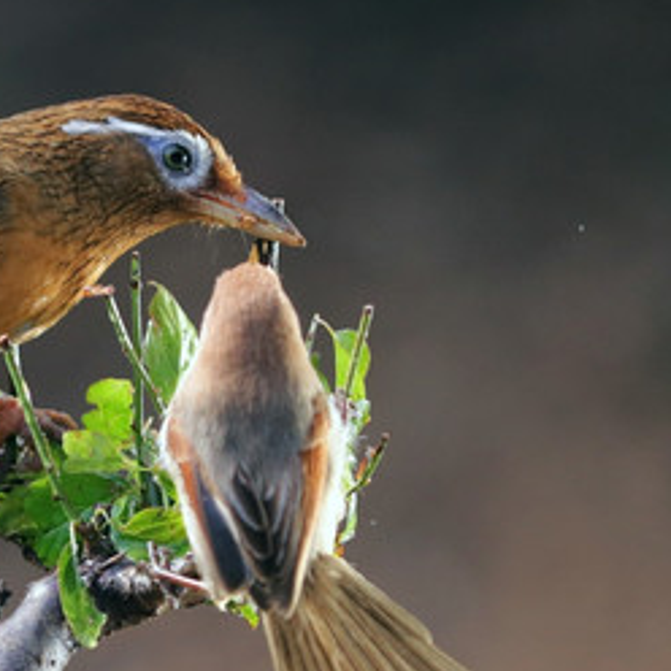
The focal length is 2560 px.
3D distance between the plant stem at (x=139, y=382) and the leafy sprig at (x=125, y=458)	0.017 meters
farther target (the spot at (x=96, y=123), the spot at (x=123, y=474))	the spot at (x=96, y=123)
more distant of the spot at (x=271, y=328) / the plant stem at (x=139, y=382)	the plant stem at (x=139, y=382)
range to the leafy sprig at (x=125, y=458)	0.509 meters
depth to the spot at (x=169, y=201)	0.596 meters
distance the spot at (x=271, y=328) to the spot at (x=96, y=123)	0.171 meters
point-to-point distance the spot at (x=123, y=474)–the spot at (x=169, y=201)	0.102 meters
